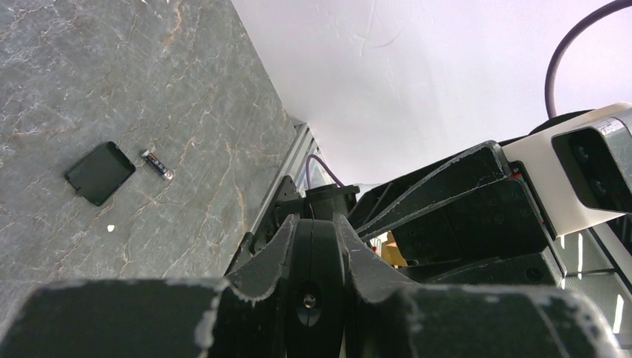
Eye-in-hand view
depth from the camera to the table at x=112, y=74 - 13.3 in
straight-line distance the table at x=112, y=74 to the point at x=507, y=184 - 14.9 in
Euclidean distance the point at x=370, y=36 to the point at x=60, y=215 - 23.3 in
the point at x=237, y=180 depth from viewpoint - 19.5 in
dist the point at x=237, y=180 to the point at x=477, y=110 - 21.1 in
